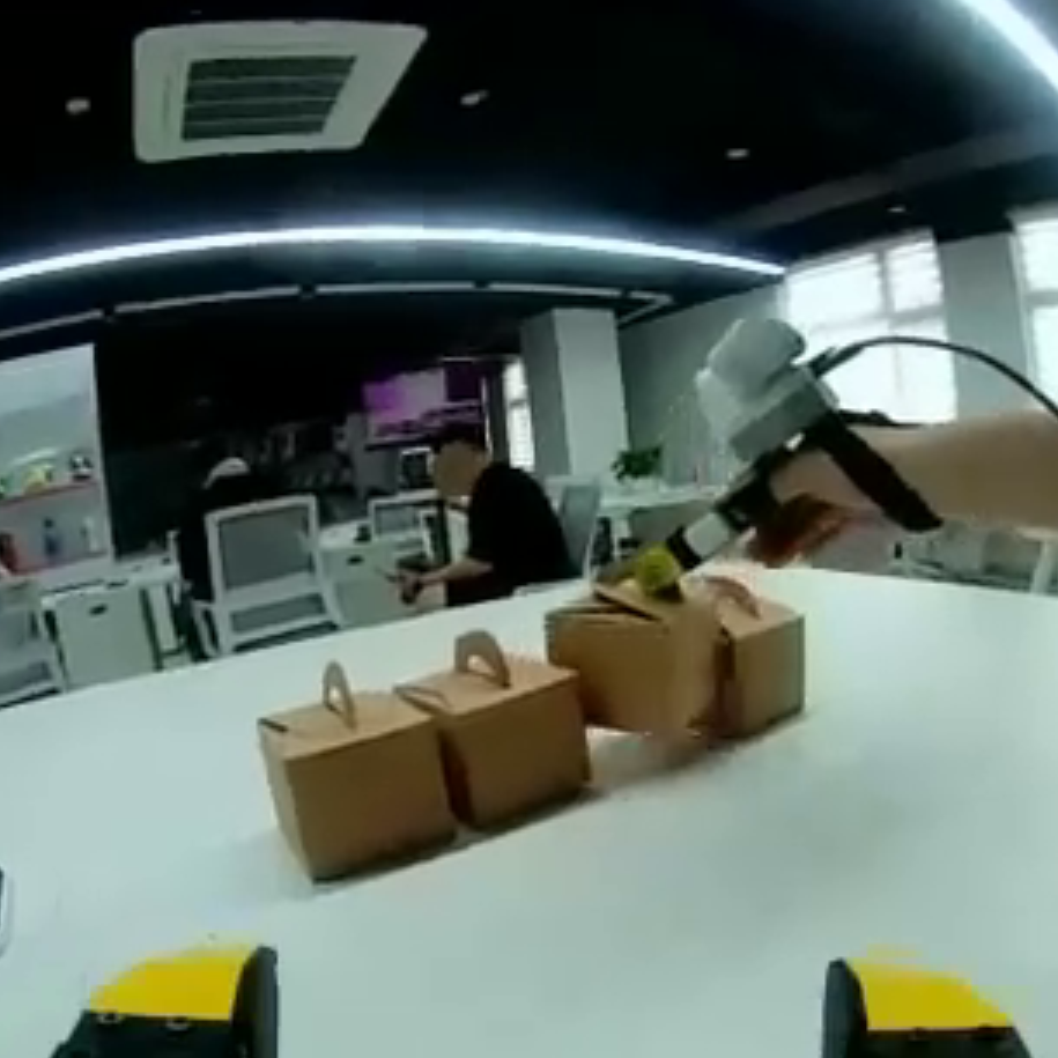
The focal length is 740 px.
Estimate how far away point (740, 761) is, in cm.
52.0
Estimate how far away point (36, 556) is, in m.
3.158
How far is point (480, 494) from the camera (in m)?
2.671
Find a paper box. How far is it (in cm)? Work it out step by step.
Position in the image: (643, 653)
Edges: (550, 649), (715, 669)
Apparent size = √((715 − 550)² + (669 − 649)²) = 166 px
True size ≈ 11.9 cm
Depth = focal length × true size / apparent size = 740 × 11.9 / 166 = 53.0 cm
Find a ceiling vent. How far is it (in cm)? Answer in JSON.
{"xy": [258, 84], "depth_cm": 181.4}
